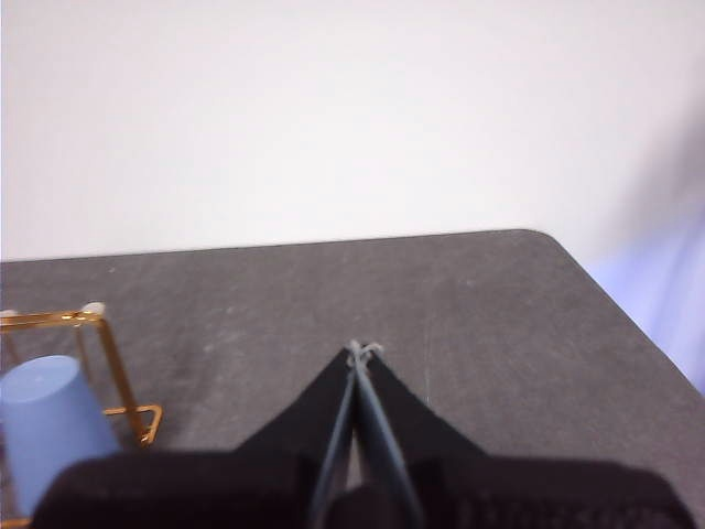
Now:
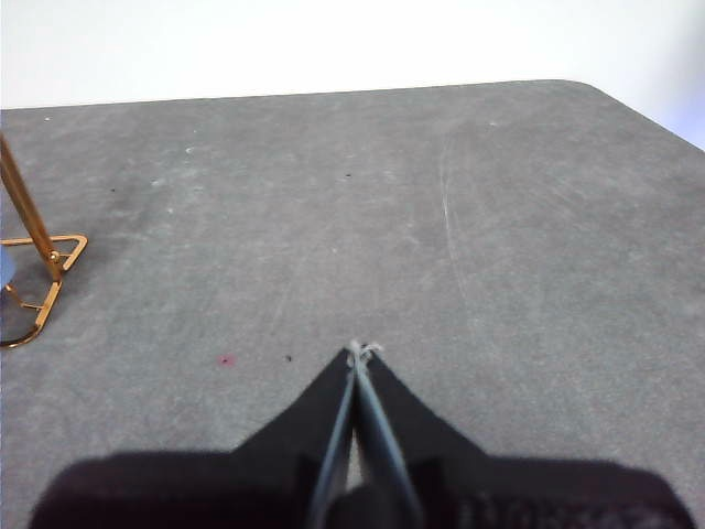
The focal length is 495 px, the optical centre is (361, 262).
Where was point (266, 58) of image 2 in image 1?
[288, 216]
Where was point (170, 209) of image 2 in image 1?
[220, 378]
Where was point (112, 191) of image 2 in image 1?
[174, 357]
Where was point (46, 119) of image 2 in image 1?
[111, 271]
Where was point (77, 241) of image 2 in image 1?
[154, 412]
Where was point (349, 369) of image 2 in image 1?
on the gripper
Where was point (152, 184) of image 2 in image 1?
[204, 350]
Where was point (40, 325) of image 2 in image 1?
hidden
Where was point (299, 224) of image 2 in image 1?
hidden
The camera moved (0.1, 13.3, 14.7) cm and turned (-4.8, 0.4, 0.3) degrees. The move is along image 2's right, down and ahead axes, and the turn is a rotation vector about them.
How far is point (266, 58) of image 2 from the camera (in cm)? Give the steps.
Match in image 1: (288, 216)
Lens distortion: small
With the camera's turn undone = (288, 216) rotated by (4.8, -0.4, -0.3) degrees = (283, 174)
Disparity in y = 174 - 58 = 116 px
Pixels from centre = 174 - 262 = -88 px
Depth = (focal length * move down - pixels from centre * move ahead) / disparity = (495 * 13.3 - (-88) * 14.7) / 116 = (6583.5 - (-1293.6)) / 116 = 7877.1 / 116 = 67.9 cm
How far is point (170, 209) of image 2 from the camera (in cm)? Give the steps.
Match in image 1: (220, 378)
Lens distortion: small
With the camera's turn undone = (220, 378) rotated by (4.8, -0.4, -0.3) degrees = (219, 336)
Disparity in y = 336 - 209 = 127 px
Pixels from centre = 336 - 262 = 74 px
Depth = (focal length * move down - pixels from centre * move ahead) / disparity = (495 * 13.3 - 74 * 14.7) / 127 = (6583.5 - 1087.8) / 127 = 5495.7 / 127 = 43.3 cm
